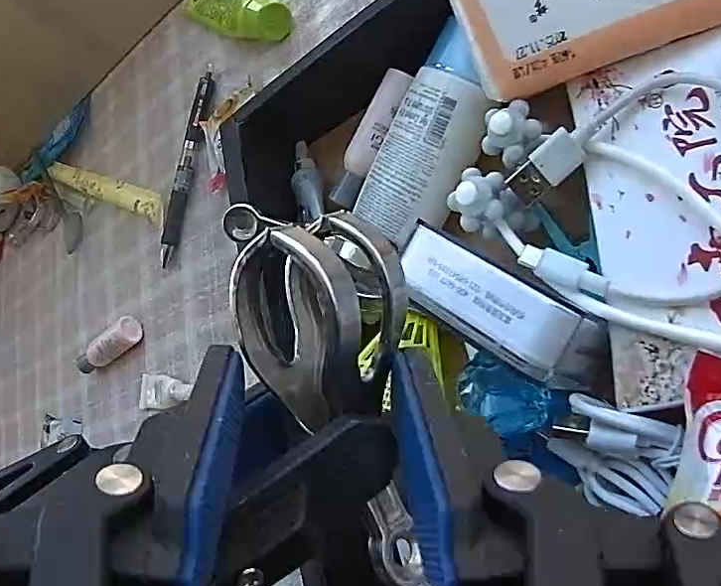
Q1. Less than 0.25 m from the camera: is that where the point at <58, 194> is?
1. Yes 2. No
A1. 2.

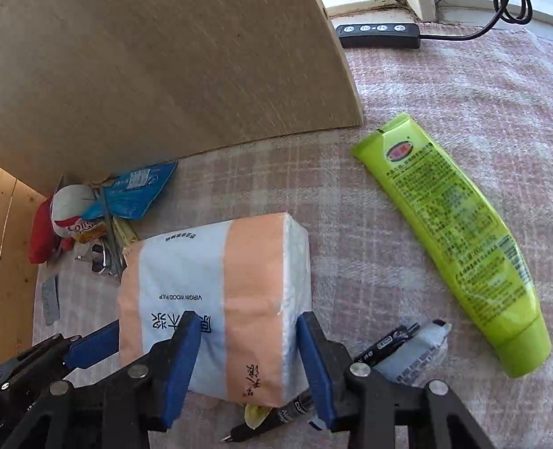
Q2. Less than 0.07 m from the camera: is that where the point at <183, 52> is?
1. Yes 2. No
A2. 2.

